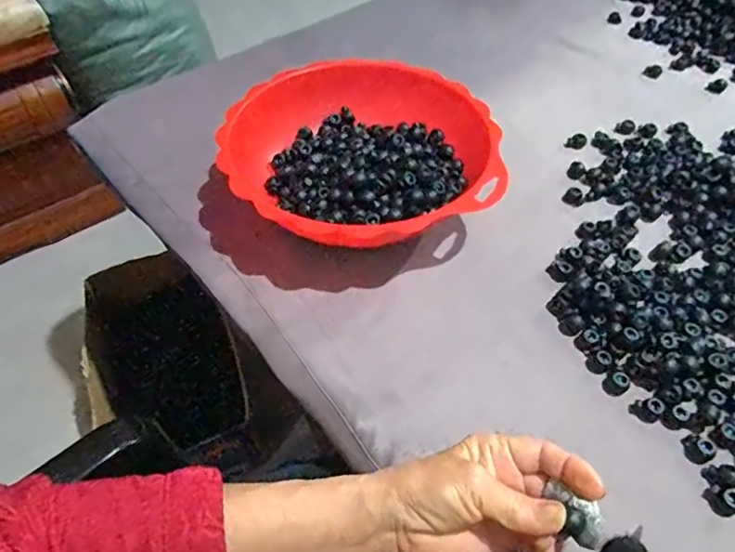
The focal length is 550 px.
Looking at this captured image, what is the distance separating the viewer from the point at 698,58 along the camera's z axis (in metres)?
0.706

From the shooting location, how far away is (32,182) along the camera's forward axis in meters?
1.165

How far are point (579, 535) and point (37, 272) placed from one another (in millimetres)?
1233

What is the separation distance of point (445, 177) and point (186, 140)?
0.320 metres

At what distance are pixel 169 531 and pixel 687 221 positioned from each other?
49.6 centimetres

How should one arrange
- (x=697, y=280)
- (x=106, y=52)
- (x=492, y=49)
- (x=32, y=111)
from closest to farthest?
(x=697, y=280)
(x=492, y=49)
(x=32, y=111)
(x=106, y=52)

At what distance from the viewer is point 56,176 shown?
1181 millimetres

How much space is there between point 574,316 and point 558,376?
2.09 inches

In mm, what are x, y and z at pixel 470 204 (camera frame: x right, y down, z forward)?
(83, -57, 442)

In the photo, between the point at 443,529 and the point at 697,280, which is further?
the point at 697,280

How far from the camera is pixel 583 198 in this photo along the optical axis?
0.538 meters

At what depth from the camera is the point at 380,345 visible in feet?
1.406

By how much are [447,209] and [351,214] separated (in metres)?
0.081

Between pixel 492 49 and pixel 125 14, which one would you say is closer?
pixel 492 49

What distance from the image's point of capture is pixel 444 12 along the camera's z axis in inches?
31.24

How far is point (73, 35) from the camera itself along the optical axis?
1.113m

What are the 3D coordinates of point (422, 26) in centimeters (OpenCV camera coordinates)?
(7.8, -35.1, 77.5)

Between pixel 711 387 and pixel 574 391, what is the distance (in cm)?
9.6

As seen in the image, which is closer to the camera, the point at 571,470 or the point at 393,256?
the point at 571,470

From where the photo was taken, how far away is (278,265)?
1.644 feet

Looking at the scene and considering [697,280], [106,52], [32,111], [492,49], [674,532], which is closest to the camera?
[674,532]

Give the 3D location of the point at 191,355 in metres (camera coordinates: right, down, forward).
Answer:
(-0.277, 0.125, 0.866)

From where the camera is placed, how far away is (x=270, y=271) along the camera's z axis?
50.1 centimetres
